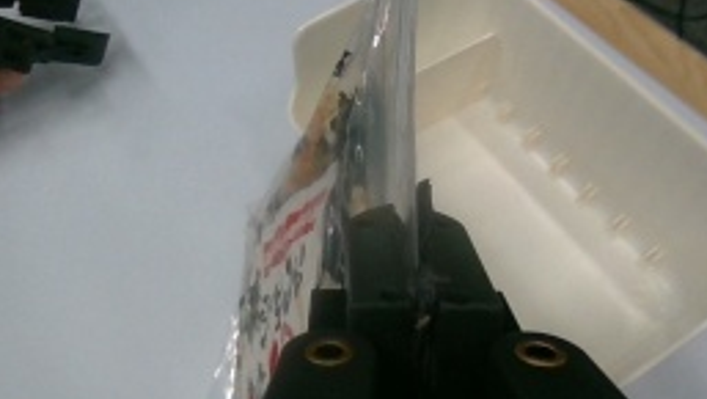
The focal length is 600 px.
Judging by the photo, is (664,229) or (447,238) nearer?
(447,238)

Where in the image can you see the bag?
(370,160)

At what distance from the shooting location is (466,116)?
1.318ft

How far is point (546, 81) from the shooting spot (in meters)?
0.348

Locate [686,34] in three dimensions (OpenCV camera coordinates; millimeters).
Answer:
(695, -344, 1279)

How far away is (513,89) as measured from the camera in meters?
0.376

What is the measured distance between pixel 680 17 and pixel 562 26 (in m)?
1.181

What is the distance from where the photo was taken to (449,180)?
0.381 meters

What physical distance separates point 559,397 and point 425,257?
34 millimetres

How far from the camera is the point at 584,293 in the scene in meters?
0.338

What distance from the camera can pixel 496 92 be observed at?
391 mm

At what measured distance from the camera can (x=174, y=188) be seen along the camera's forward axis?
15.13 inches

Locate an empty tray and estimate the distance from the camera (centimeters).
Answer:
(581, 191), 36.2 centimeters

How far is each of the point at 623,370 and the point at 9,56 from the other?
0.402m

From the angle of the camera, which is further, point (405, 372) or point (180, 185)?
point (180, 185)

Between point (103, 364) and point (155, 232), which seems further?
point (155, 232)

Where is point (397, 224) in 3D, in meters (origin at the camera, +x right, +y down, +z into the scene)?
(0.008, 0.004, 0.106)

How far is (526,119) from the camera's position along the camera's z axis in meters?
0.380

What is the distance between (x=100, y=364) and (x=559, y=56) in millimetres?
305
